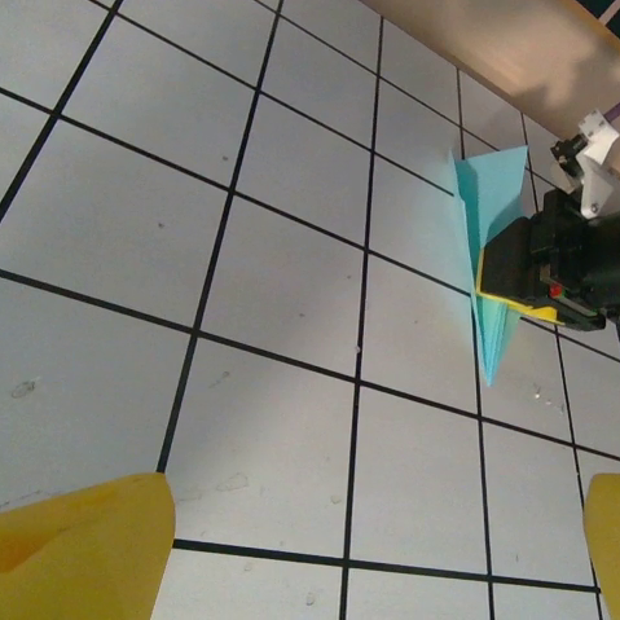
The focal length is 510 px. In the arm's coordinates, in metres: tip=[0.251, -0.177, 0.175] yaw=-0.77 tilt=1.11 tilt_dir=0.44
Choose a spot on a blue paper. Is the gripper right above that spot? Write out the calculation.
Blue paper: pixel (489, 179)
Going straight down, the gripper lands at: (147, 561)
Gap right in the image ~ 0.207 m
Gap up in the image ~ 0.301 m
Image right, in the arm's axes = (cos(yaw), sin(yaw)) = (cos(-0.77), sin(-0.77)) = (0.718, -0.696)
Image up, in the arm's axes = (-sin(yaw), cos(yaw)) = (0.696, 0.718)
Move = gap right * image right + gap up * image up = 0.207 * (0.718, -0.696) + 0.301 * (0.696, 0.718) = (0.358, 0.072) m
New position = tip + move = (0.251, -0.177) + (0.358, 0.072) = (0.609, -0.105) m
Length of the move = sqrt(0.358**2 + 0.072**2) = 0.365 m
Lined up (within 0.02 m)? 0.365 >= 0.02, so no
